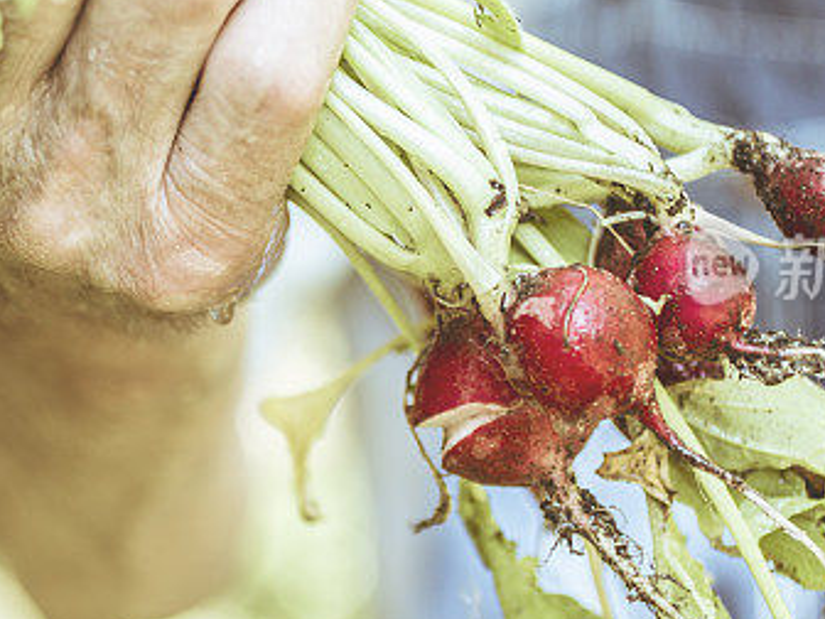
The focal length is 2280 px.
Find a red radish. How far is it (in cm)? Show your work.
Position in the image: (590, 352)
Edges: (531, 276), (720, 472)
Size in the image = √((720 - 531)² + (472 - 276)²) = 272 px
True size ≈ 5.2 cm
Depth = focal length × true size / size in the image = 2280 × 5.2 / 272 = 43.6 cm
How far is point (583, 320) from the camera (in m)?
0.430
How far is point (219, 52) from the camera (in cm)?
43.5
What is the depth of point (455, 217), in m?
0.451
